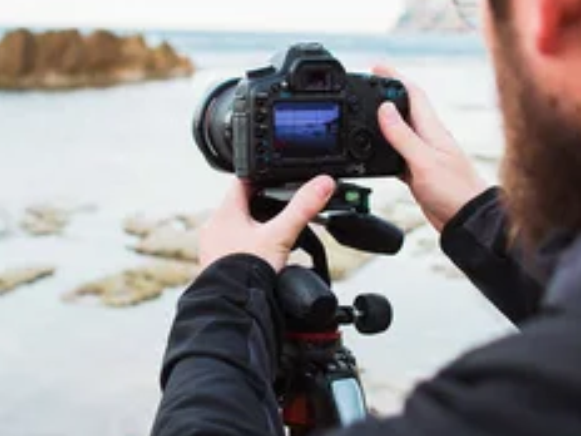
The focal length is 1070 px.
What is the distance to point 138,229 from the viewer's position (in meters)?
8.90

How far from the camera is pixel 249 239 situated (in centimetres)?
150

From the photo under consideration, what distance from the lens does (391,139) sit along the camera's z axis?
1.87 m

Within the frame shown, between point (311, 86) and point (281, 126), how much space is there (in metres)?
0.10

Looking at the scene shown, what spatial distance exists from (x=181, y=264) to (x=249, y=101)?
5.85 meters

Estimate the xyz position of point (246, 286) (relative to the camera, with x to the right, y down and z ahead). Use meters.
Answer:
(-0.06, 0.09, 1.35)

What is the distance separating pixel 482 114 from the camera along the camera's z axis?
18238 mm

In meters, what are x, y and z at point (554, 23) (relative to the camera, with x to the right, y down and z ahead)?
(0.23, -0.17, 0.92)

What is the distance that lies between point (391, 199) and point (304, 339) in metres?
8.21

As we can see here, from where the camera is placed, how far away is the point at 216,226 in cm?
155

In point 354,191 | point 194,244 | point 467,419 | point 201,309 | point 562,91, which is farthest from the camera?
point 194,244

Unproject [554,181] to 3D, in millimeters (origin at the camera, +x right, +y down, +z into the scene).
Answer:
(250, -35, 1016)

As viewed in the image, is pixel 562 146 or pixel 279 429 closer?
pixel 562 146

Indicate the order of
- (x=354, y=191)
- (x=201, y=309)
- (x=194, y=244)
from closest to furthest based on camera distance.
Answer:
(x=201, y=309), (x=354, y=191), (x=194, y=244)

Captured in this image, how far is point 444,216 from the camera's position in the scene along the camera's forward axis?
1.80 meters

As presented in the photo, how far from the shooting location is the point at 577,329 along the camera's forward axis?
0.71 m

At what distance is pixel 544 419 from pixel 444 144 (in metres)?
1.24

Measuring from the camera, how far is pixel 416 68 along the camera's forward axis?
34.6m

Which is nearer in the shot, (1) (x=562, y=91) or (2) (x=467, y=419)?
(2) (x=467, y=419)

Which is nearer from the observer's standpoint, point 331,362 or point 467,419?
point 467,419

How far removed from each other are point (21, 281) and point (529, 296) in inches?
229

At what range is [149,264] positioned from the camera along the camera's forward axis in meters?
7.60

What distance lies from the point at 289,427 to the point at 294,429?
2 centimetres
